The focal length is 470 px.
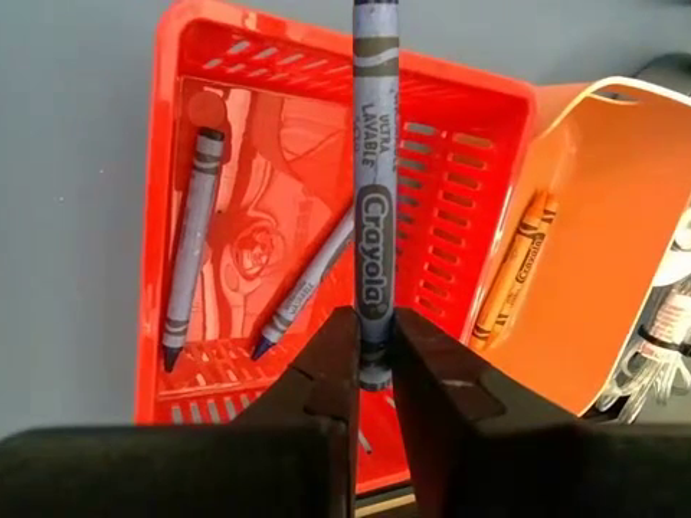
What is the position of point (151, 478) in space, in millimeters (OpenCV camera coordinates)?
(-15, 17, 35)

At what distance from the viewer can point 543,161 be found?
23.9 centimetres

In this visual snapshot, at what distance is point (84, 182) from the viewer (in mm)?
145

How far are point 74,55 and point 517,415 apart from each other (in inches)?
5.77

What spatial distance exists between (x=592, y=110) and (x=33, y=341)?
24.6 cm

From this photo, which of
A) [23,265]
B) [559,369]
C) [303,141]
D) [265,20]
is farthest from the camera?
[559,369]

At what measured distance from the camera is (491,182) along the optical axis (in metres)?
0.16

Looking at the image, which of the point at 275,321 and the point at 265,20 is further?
the point at 275,321

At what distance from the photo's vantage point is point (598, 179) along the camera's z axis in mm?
237

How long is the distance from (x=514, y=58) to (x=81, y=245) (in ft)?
0.63

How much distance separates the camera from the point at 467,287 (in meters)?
0.17

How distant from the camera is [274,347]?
0.20 m

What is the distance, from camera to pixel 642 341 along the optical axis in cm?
33.1

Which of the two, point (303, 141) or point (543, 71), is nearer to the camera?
point (303, 141)

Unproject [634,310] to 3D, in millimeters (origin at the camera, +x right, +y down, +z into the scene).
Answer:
(138, 25, 228)

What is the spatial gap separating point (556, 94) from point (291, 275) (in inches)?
4.58

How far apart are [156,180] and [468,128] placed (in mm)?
109

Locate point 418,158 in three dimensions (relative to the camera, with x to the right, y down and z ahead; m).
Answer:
(0.028, -0.039, 0.183)

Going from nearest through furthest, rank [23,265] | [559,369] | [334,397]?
[334,397]
[23,265]
[559,369]

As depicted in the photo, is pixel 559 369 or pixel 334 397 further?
pixel 559 369

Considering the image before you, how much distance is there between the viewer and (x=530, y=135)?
149 millimetres

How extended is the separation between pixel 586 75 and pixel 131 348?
0.804ft

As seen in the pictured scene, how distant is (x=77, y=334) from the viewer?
0.526 ft
